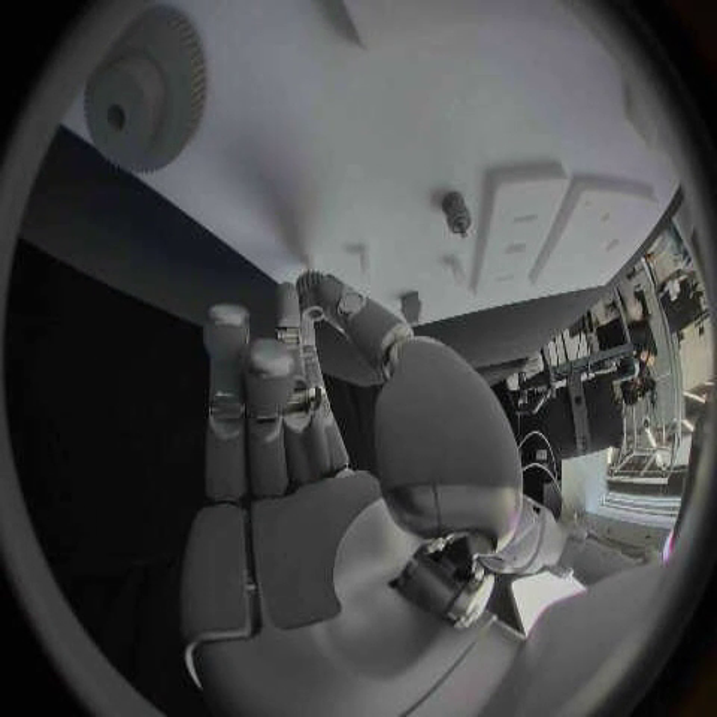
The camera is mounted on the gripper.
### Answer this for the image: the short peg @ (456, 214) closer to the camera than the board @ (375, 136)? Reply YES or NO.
NO

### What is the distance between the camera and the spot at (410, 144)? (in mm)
Roughly 70 millimeters from the viewpoint.

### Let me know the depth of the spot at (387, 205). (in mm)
Roughly 102 millimeters.

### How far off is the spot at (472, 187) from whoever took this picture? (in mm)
Roughly 86 millimeters.

